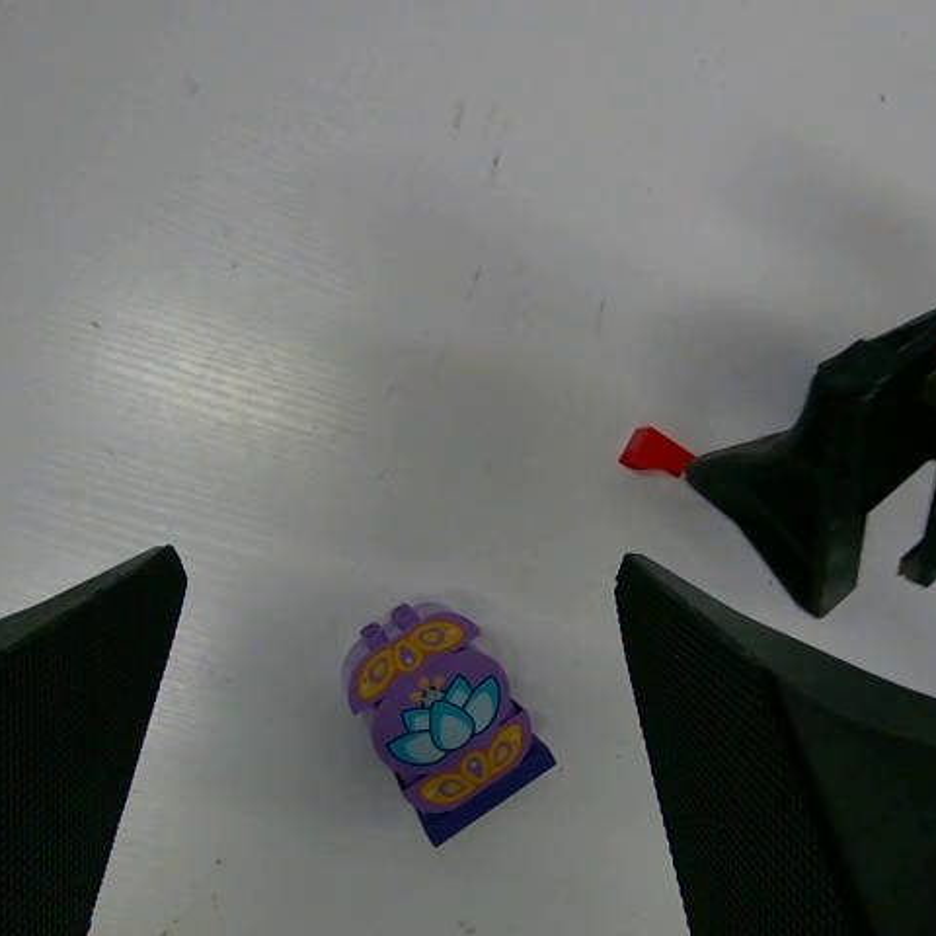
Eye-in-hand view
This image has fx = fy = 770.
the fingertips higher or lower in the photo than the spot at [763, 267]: lower
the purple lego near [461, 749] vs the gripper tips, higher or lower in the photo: lower
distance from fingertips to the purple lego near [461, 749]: 20.0cm
